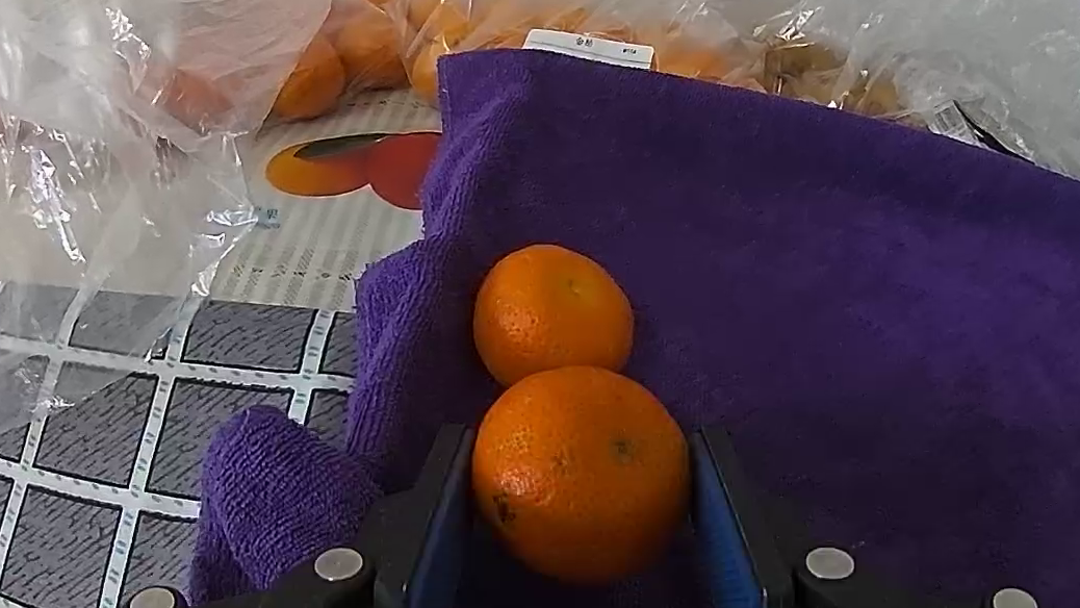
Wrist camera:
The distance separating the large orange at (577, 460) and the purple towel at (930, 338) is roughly 15.1 centimetres.
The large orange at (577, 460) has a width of 3.8 centimetres.
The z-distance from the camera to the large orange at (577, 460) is 10.0 centimetres.
